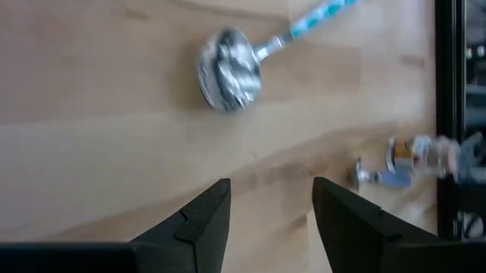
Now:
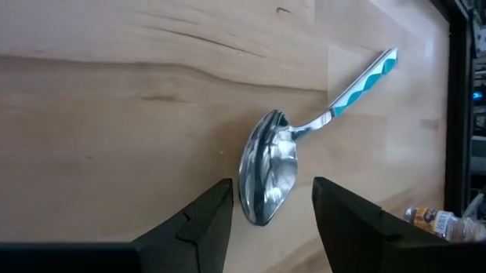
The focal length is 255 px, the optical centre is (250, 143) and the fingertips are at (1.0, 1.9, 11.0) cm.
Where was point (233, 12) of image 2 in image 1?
out of view
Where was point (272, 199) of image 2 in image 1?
[237, 95]
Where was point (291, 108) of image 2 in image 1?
[252, 32]
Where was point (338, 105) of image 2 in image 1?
[296, 29]
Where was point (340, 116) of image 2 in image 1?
[302, 41]
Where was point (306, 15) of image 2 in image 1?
out of view
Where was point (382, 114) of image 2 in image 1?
[353, 44]
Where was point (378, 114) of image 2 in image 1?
[348, 43]
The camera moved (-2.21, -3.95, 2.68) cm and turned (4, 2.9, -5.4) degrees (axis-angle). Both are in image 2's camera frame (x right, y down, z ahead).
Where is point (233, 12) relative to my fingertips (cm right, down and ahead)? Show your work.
Match in image 1: out of view, so can't triangulate
Estimated depth ≈ 10.7 cm
Right of the camera = (x - centre x) * depth / focal length = (233 - 250) * 10.7 / 255 = -0.7 cm
Down from the camera = (y - centre y) * depth / focal length = (12 - 143) * 10.7 / 255 = -5.5 cm
From the fingertips = (right, down, depth) - fingertips = (-0.7, -5.5, 10.7) - (1.0, 1.9, 11.0) = (-1.7, -7.4, -0.3) cm
Between the fingers? no
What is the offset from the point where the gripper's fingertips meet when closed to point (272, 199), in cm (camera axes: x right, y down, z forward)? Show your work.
Match in image 1: (237, 95)
Lens distortion: small
With the camera's turn undone = (237, 95) rotated by (-4, -2.9, 5.4) degrees = (228, 111)
Disparity in y = 111 - 199 = -88 px
Pixels from centre = 111 - 143 = -32 px
Depth = (focal length * move down - pixels from centre * move ahead) / disparity = (255 * (-3.95) - (-32) * 2.68) / (-88) = (-1007.25 - (-85.76)) / (-88) = -921.49 / (-88) = 10.5 cm
Right of the camera = (x - centre x) * depth / focal length = (272 - 250) * 10.5 / 255 = 0.9 cm
Down from the camera = (y - centre y) * depth / focal length = (199 - 143) * 10.5 / 255 = 2.3 cm
From the fingertips = (right, down, depth) - fingertips = (0.9, 2.3, 10.5) - (1.0, 1.9, 11.0) = (-0.1, 0.4, -0.5) cm
Between the fingers? yes
